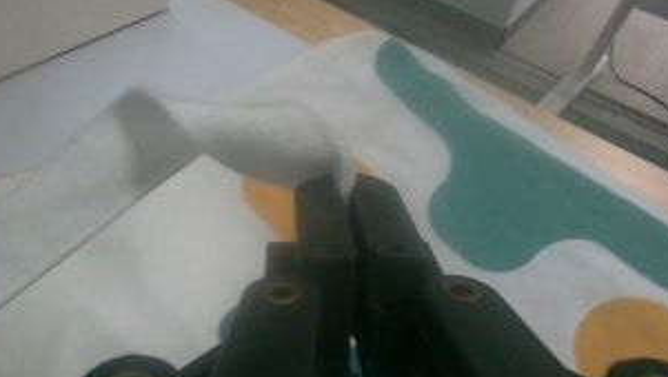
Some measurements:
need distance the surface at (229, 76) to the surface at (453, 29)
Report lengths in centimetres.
The real-world distance between the surface at (229, 76) and the surface at (453, 29) is approximately 147.3 cm.
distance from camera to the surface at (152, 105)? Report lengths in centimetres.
Looking through the camera, the surface at (152, 105) is about 15.9 cm away.
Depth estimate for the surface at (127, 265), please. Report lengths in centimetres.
The distance between the camera and the surface at (127, 265) comes out to 23.8 cm.
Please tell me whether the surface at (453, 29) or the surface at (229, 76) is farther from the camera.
Between the surface at (453, 29) and the surface at (229, 76), the object deeper in the scene is the surface at (453, 29).
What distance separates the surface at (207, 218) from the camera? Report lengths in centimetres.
The distance between the lens and the surface at (207, 218) is 26.6 cm.
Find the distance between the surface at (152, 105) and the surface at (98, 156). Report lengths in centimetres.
The distance from the surface at (152, 105) to the surface at (98, 156) is 2.5 cm.
